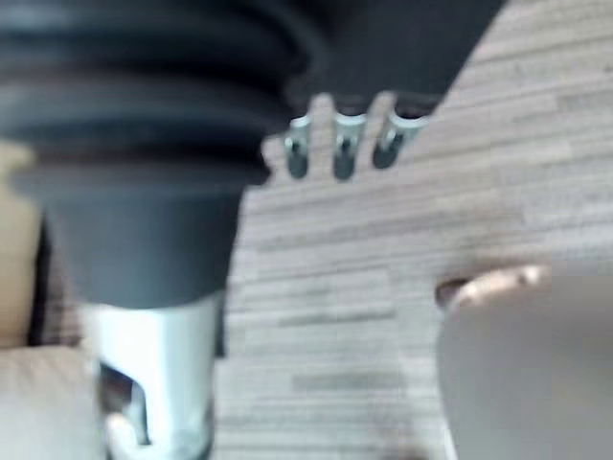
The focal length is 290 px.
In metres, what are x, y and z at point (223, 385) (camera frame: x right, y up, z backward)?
(-0.158, -0.305, -0.608)

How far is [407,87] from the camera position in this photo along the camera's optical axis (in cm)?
7.9

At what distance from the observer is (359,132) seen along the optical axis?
12.8 cm

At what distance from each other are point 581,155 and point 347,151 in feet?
1.869

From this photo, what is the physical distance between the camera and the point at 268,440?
563 mm

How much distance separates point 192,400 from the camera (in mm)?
93

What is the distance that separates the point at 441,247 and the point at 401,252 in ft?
0.220

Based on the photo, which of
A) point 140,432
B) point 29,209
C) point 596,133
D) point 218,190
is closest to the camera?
point 218,190

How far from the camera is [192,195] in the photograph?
6.0 cm

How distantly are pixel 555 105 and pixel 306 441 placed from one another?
0.751 meters

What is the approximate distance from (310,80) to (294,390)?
0.593 metres

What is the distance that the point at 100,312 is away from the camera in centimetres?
7.4

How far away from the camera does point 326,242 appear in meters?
0.585

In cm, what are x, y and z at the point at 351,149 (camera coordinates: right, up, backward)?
(2.5, 4.4, -14.1)

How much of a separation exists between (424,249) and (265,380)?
40.1 cm

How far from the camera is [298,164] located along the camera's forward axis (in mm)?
150

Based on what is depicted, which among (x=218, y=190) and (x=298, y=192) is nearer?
(x=218, y=190)

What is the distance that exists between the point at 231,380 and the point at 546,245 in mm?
631

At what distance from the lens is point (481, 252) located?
498 millimetres

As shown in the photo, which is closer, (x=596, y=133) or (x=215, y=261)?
(x=215, y=261)

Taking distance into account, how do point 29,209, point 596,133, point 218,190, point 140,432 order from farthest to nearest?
1. point 29,209
2. point 596,133
3. point 140,432
4. point 218,190

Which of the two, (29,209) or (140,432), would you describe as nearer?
(140,432)

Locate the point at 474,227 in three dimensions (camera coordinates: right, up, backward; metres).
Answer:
(0.308, 0.023, -0.509)
